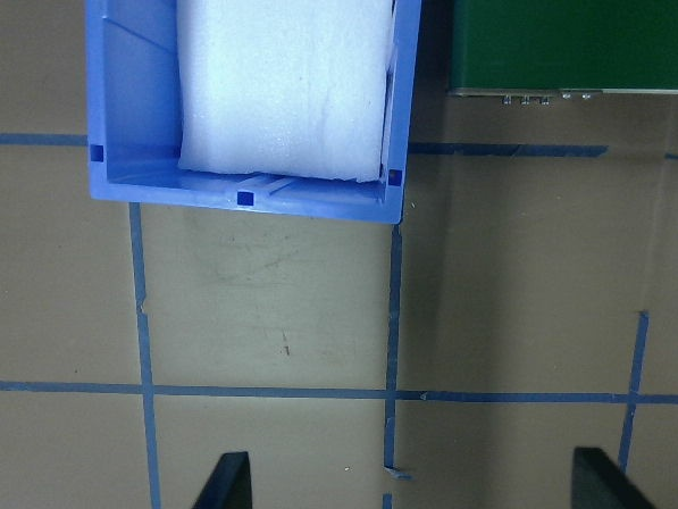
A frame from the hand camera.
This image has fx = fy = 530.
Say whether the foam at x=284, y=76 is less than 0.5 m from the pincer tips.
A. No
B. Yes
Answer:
B
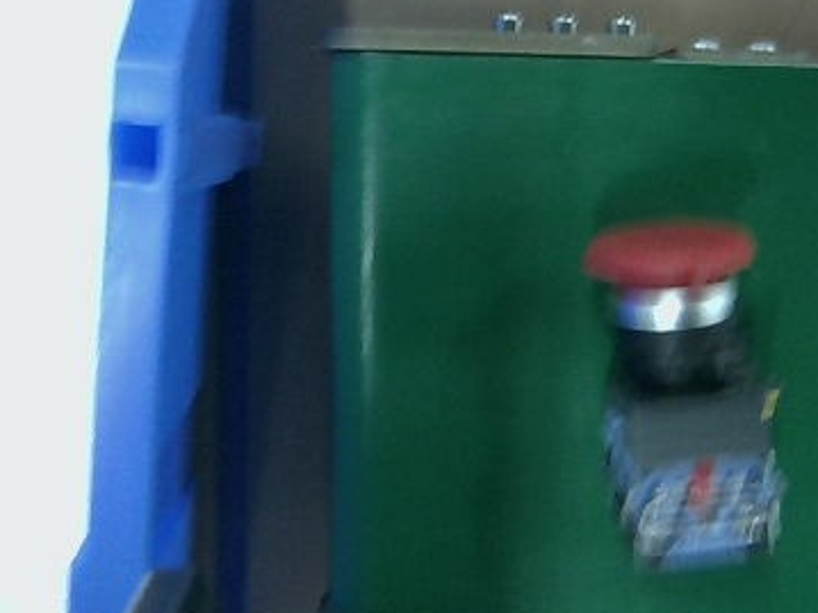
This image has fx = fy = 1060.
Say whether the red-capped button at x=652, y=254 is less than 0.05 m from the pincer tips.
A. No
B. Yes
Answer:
A
